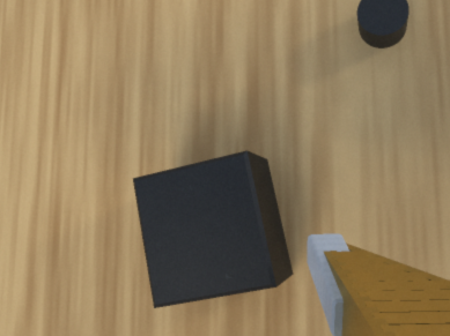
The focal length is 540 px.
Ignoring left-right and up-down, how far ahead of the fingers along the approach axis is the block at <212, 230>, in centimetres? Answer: 1.9cm.
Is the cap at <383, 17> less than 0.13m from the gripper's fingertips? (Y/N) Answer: Y.
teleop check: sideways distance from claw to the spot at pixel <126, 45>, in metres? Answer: 0.016m to the left.
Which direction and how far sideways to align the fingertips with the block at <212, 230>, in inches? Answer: 0.6in to the right.
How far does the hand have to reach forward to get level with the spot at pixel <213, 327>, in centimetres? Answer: 3.6cm.
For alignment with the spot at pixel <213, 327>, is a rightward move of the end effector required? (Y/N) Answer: Y.
